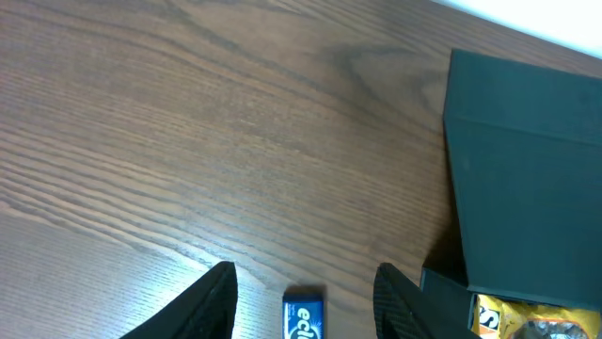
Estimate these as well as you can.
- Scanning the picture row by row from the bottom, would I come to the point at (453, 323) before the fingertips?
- Yes.
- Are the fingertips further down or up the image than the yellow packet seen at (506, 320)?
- Up.
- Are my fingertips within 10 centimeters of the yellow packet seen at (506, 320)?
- No.
